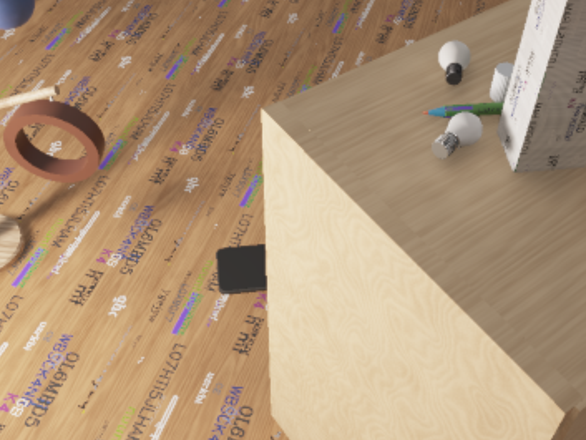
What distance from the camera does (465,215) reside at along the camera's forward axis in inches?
18.70

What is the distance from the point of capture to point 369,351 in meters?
0.567

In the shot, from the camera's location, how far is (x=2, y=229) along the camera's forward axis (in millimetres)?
1040

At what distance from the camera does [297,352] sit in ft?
2.322

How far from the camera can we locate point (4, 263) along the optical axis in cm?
100.7

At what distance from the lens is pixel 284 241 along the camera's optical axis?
61.2 cm

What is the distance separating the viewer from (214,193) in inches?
43.40

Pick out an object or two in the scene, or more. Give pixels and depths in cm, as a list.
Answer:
- box (585, 17): 40.6 cm
- bulb (457, 135): 49.6 cm

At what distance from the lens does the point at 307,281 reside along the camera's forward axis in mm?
608

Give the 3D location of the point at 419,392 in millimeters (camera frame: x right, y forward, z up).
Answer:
(86, 526, -117)
